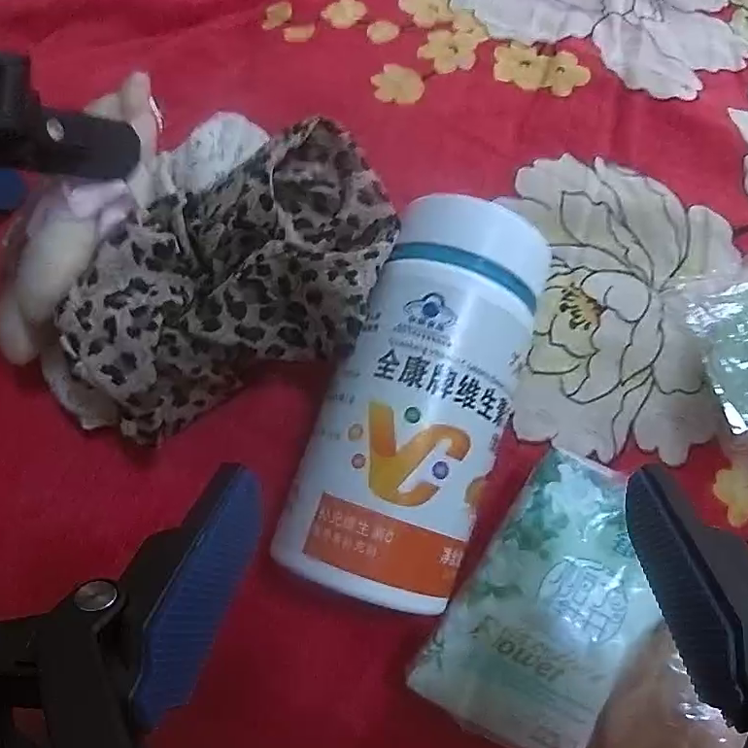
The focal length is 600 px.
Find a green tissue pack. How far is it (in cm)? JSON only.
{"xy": [539, 609], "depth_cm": 13.6}
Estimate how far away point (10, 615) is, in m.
0.140
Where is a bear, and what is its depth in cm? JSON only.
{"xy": [55, 252], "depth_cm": 13.8}
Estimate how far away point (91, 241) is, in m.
0.145
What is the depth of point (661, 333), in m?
0.191
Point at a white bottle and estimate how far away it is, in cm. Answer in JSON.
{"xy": [425, 408], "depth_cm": 14.2}
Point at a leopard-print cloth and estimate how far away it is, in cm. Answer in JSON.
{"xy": [240, 281], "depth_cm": 14.7}
